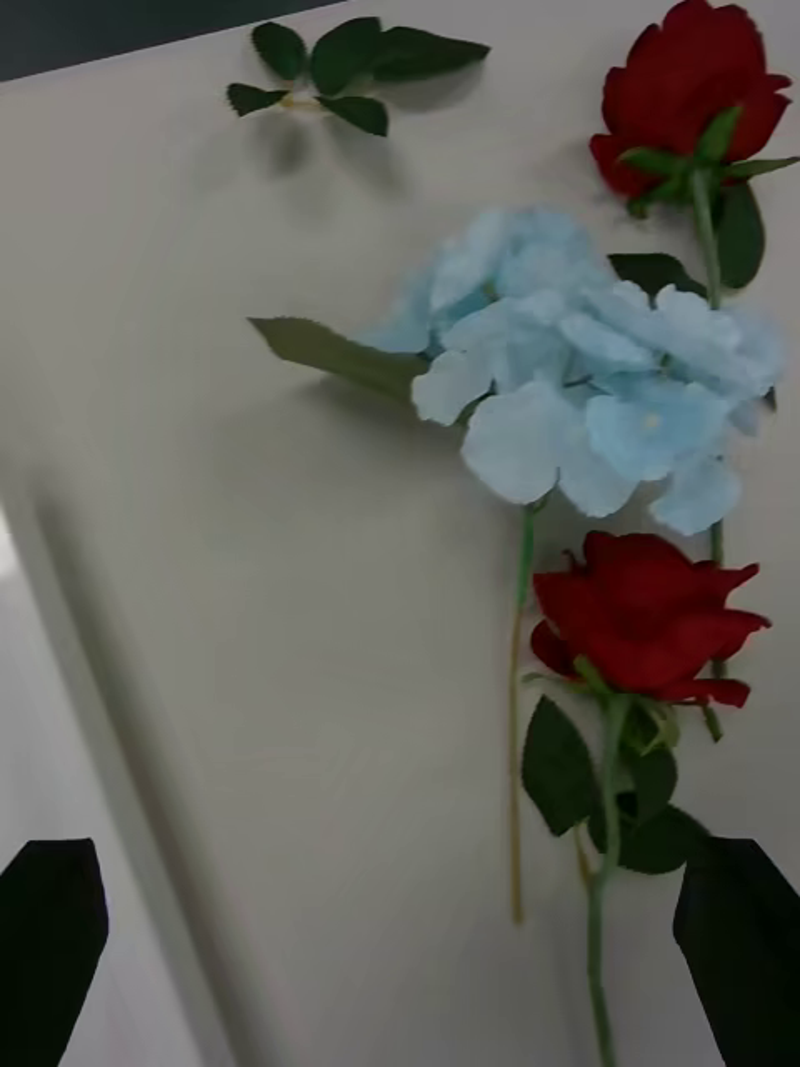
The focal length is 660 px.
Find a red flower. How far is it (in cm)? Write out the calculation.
Pixel: (640, 609)
Edges: (534, 588), (745, 639)
Span in pixels = sqrt((745 - 534)**2 + (639 - 588)**2) = 217 px
Actual span ~ 8.1 cm
Distance from the camera = focal length * actual span / span in pixels = 660 * 8.1 / 217 = 24.6 cm
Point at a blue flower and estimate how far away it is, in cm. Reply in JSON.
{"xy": [575, 392], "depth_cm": 22.4}
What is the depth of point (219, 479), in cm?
29.7
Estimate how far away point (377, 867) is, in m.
0.274
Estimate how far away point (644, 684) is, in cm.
24.6
